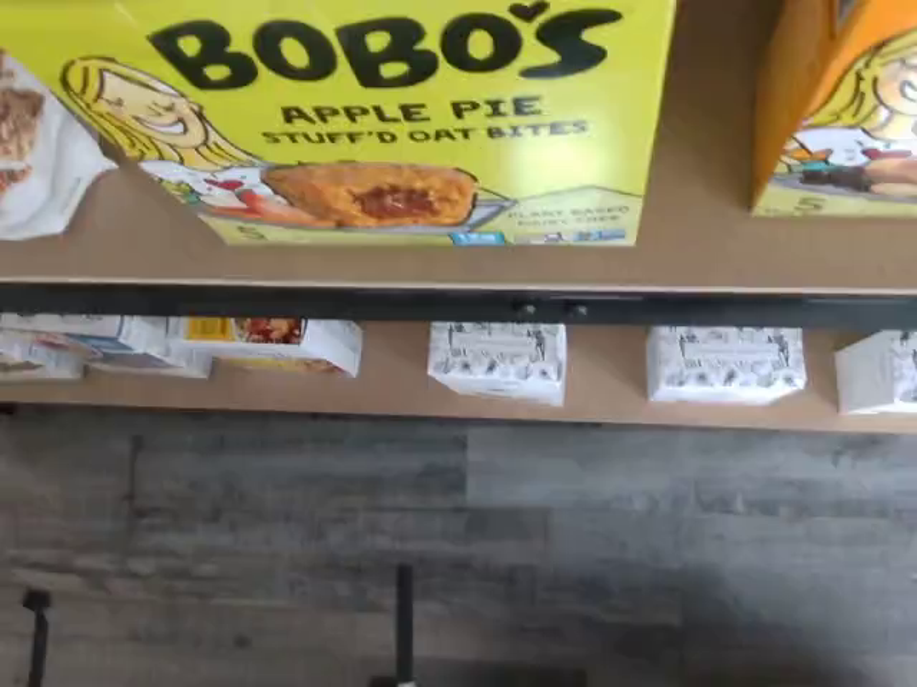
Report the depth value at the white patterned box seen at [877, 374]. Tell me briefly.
Estimated at 790 millimetres.
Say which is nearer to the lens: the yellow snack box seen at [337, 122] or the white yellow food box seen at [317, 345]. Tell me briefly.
The yellow snack box, I think.
